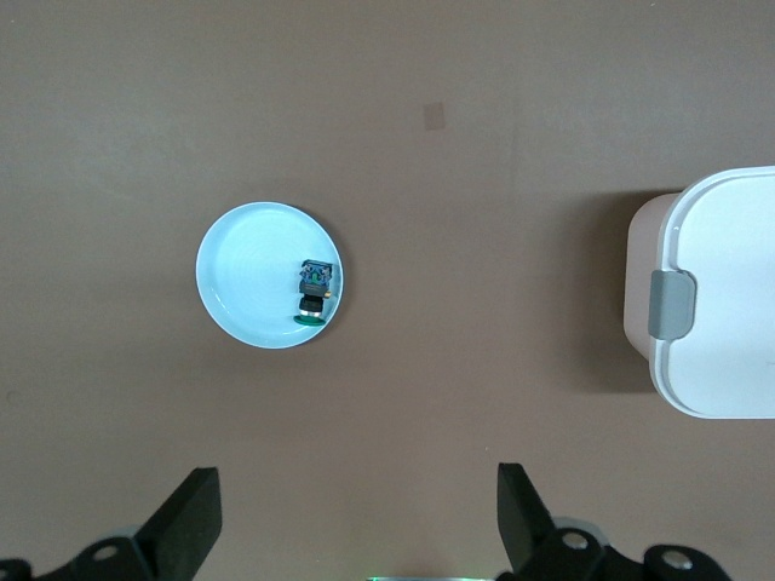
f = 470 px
Compute the lateral displacement of the blue-and-green switch from the center of the fingertips. Answer in mm. Answer in JSON. Count right as positive. -> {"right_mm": -82}
Where's the white lidded box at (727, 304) relative to you, gripper frame, all three ways? Answer in mm. Answer in JSON. Use signs: + is right and up and forward. -> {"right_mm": 328, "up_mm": 30, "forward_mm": 281}
how much further forward from fingertips to the blue-and-green switch
Answer in mm. Answer in JSON. -> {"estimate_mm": 411}
If I want the jaws centered on the blue-and-green switch vertically in the wrist view, how far up or down do I go? Answer in mm. Answer in JSON. Count up as positive. -> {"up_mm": 32}
